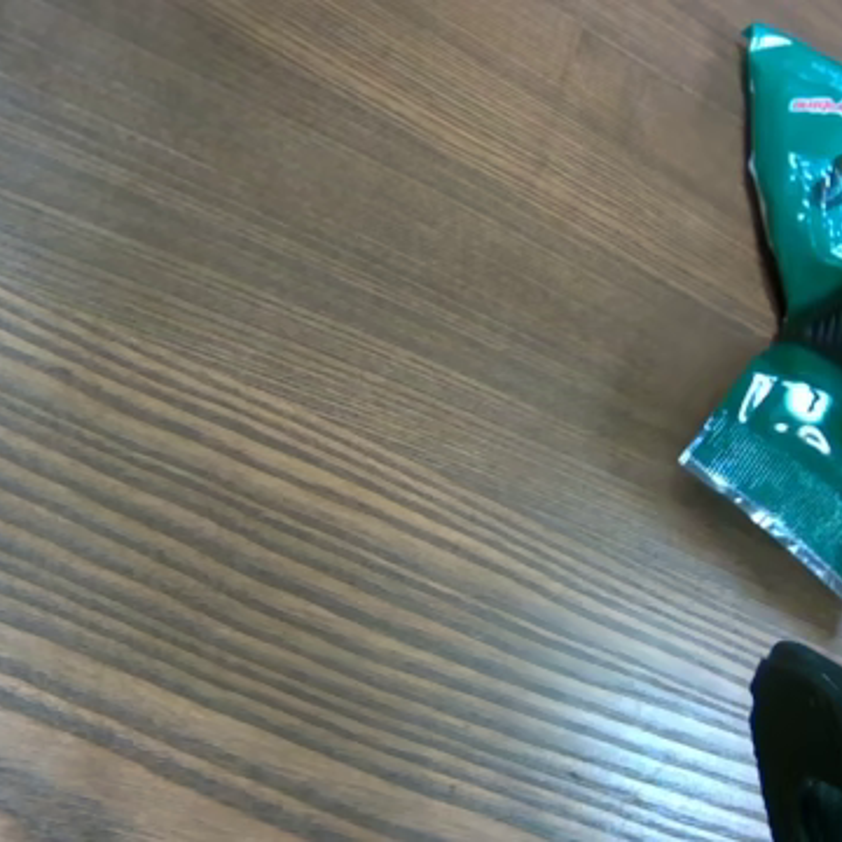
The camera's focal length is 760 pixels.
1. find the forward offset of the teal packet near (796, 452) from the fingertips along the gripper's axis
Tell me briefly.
Still 7.2 inches.
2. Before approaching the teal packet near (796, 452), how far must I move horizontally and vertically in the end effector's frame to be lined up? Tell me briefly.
Move the gripper 6.6 inches right and 2.5 inches down.
